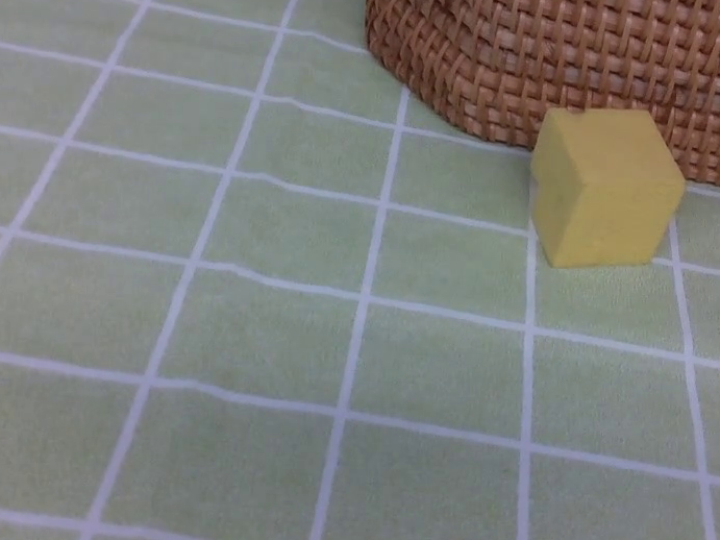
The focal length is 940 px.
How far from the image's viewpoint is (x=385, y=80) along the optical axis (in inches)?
13.35

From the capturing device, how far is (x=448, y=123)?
32.6cm

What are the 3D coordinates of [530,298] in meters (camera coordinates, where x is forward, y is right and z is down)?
(0.274, 0.050, 0.009)

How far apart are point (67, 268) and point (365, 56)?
0.142 m

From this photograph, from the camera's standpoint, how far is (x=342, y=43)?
0.351 metres

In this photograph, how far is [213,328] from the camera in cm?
25.0

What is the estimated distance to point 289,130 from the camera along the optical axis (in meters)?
0.312

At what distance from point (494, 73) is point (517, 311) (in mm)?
77

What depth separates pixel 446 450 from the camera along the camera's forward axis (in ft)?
0.767

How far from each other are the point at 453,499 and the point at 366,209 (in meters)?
0.101

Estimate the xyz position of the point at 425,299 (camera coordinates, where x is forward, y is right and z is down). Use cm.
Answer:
(26.8, 1.9, 0.9)

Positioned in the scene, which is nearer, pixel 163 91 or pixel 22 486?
pixel 22 486

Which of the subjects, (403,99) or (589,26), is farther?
(403,99)

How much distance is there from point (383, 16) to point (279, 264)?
109mm

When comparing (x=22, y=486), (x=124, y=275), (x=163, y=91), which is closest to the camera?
(x=22, y=486)

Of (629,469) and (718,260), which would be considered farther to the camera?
(718,260)

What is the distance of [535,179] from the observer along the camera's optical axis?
12.19 inches

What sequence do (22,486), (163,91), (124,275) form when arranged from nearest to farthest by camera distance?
1. (22,486)
2. (124,275)
3. (163,91)

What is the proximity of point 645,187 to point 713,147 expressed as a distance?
0.049 meters

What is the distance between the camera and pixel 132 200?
279mm

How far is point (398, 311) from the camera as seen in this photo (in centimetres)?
26.3

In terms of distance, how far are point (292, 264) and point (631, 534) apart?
11.7cm

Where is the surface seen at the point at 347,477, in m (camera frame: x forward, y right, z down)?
(0.224, -0.003, 0.049)
